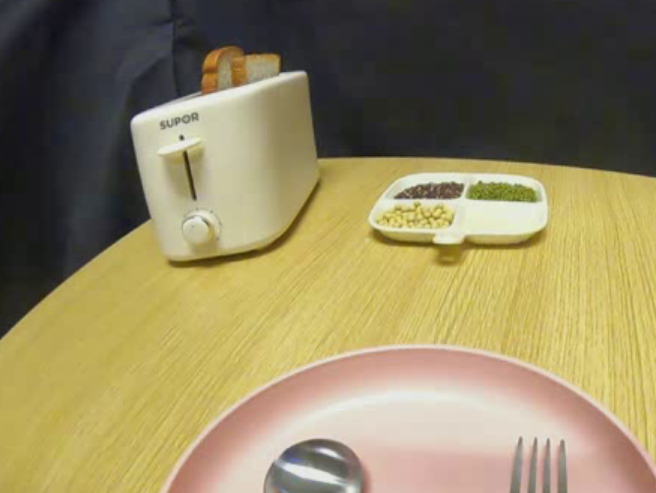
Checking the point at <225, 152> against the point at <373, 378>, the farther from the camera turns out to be the point at <225, 152>.
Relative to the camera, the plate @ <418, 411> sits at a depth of 22.6 centimeters.
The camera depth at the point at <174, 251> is 45.4 centimeters.
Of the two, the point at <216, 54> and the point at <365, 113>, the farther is the point at <365, 113>.
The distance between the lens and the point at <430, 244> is 42.1 centimeters.
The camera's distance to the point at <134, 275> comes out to 48.9 centimeters.
